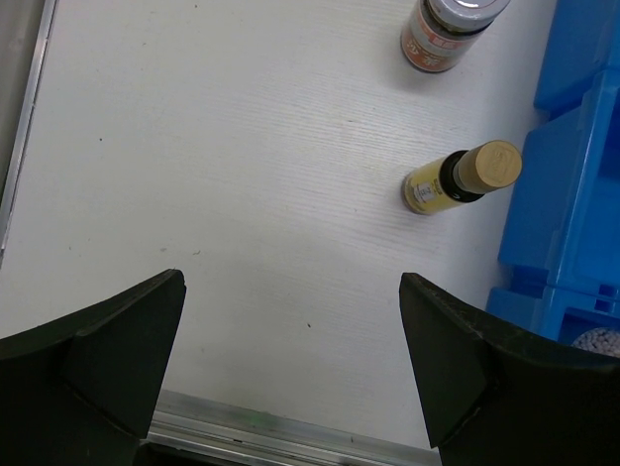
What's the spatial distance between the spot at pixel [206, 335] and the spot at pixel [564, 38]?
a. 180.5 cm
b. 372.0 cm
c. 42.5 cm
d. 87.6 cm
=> c
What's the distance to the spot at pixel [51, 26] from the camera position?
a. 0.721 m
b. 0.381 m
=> b
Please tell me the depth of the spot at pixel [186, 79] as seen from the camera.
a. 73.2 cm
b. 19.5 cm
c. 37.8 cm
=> c
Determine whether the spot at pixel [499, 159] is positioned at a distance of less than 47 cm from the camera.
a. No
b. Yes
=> b
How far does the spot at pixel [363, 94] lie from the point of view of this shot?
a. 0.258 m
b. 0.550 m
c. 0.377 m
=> c
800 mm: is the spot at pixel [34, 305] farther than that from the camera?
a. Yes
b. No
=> b
